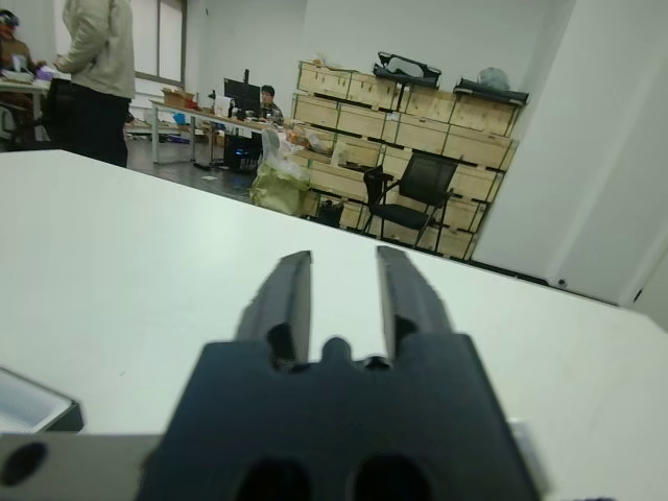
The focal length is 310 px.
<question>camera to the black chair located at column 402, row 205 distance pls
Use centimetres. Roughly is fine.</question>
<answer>284 cm</answer>
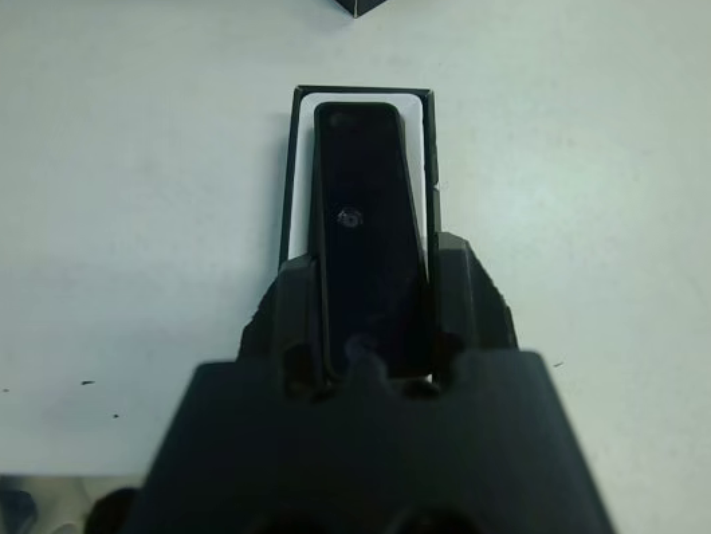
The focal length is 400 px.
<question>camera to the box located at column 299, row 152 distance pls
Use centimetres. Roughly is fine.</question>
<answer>13 cm</answer>
